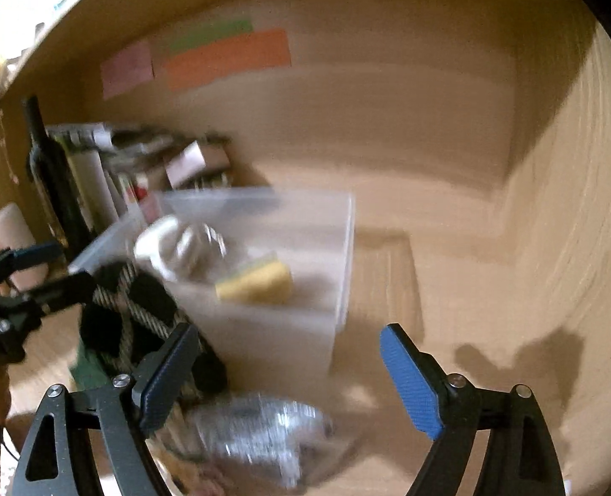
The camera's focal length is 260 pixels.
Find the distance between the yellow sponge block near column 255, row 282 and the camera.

0.212 metres.

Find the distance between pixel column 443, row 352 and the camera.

0.181 metres.

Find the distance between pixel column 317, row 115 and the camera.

0.323 metres.

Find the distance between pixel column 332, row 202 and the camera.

0.259 metres.

